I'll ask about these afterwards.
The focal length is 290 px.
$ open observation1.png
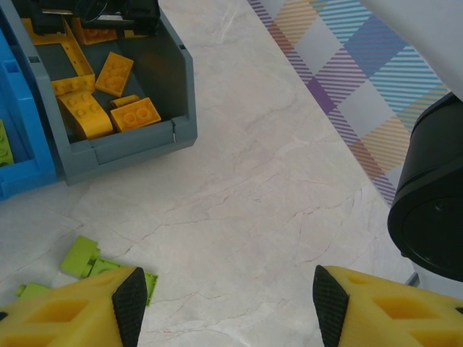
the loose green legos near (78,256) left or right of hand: Left.
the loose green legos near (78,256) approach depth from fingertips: 12.8 cm.
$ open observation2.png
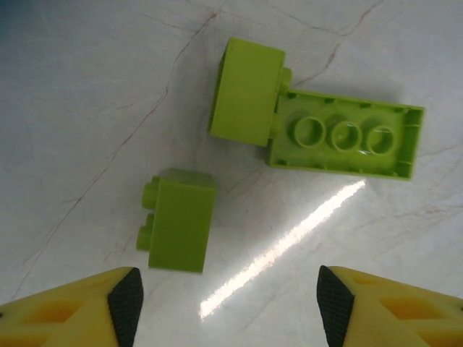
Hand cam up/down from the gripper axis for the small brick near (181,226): Up.
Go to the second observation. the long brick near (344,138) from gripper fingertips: 7.6 cm.
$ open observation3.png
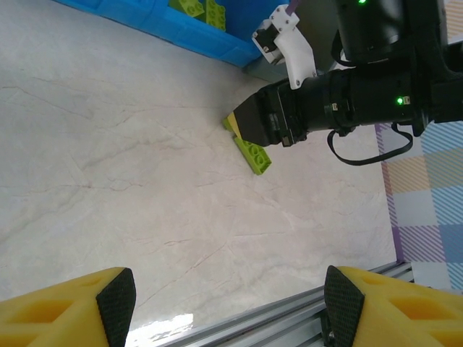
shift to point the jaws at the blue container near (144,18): 8.3 cm to the left, 8.9 cm up.
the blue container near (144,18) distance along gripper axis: 25.7 cm.
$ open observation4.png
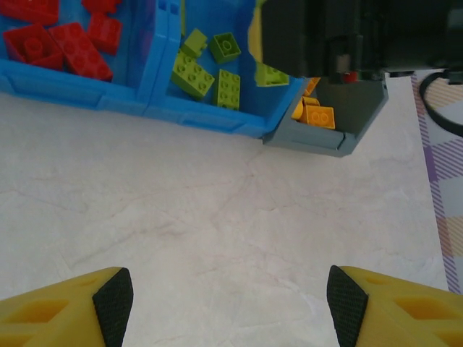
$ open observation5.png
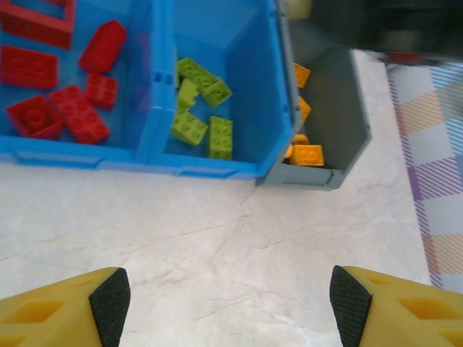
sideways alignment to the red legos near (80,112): 15.4 cm to the left.
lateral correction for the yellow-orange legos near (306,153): Right.
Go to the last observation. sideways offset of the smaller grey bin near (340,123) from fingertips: 17.5 cm to the right.
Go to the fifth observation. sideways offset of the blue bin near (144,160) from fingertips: 8.2 cm to the left.
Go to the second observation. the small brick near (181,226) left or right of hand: Left.
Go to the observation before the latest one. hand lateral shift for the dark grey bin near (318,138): 12.4 cm to the right.
